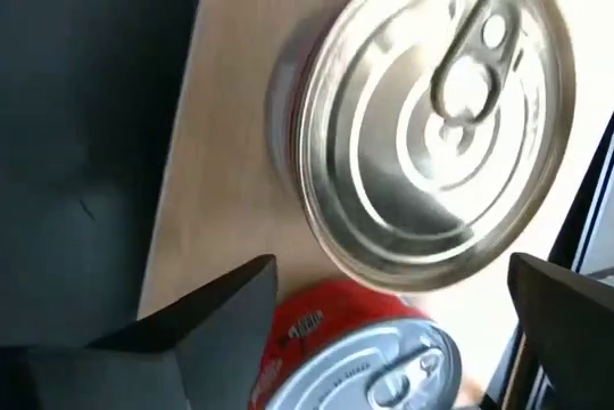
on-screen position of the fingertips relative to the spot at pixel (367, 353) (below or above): above
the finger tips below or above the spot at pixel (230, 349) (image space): above
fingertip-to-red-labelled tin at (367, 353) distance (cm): 4.9
